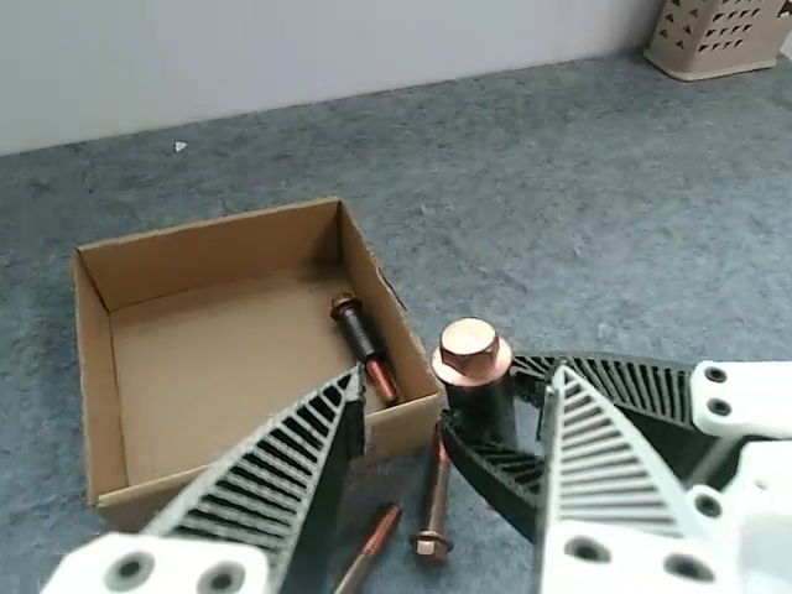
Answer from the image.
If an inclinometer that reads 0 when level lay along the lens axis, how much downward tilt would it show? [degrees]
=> 50
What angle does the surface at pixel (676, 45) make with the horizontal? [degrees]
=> 87
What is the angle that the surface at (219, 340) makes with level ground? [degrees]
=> 1
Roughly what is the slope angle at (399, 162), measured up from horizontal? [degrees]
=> 0
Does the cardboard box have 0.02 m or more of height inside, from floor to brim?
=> yes
